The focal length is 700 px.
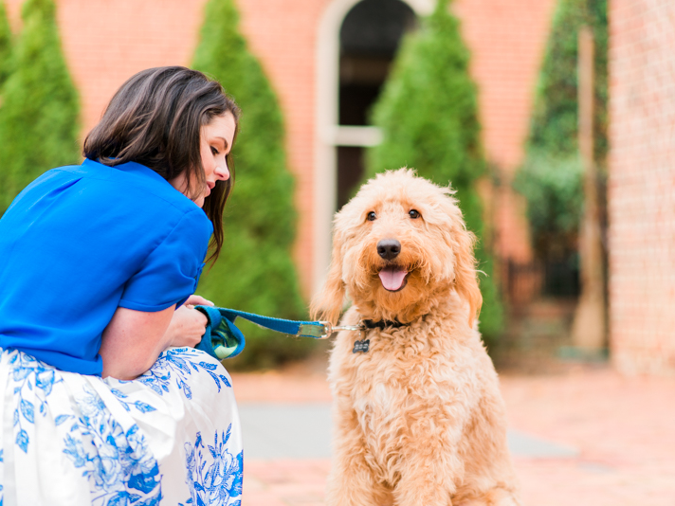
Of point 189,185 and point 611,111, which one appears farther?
point 611,111

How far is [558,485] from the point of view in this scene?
154 inches

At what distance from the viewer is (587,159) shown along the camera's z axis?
9.92 meters

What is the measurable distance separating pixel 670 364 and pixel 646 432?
8.94 feet

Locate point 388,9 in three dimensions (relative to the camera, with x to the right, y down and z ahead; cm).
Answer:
(72, -345, 987)

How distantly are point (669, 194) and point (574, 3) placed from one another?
4.66m

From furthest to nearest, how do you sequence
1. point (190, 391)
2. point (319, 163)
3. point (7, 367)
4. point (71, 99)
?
1. point (319, 163)
2. point (71, 99)
3. point (190, 391)
4. point (7, 367)

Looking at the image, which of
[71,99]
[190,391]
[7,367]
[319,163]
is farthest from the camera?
[319,163]

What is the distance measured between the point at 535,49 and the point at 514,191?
7.35ft

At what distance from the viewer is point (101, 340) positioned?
2.02 meters

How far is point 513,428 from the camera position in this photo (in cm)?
557

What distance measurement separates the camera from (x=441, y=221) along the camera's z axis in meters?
2.65

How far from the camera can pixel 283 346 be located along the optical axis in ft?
27.4

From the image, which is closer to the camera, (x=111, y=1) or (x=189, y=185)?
(x=189, y=185)

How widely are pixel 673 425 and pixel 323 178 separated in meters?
5.40

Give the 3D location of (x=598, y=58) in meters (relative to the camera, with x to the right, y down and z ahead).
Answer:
(4.29, -3.20, 11.47)

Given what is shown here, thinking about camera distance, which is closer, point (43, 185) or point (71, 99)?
point (43, 185)

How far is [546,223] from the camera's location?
10.2 m

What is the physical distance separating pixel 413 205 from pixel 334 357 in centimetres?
68

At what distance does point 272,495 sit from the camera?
11.9 ft

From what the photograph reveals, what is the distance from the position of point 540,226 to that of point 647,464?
6156 millimetres

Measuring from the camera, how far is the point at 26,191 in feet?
6.84

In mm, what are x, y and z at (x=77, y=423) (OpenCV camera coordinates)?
(-712, 466, 1898)
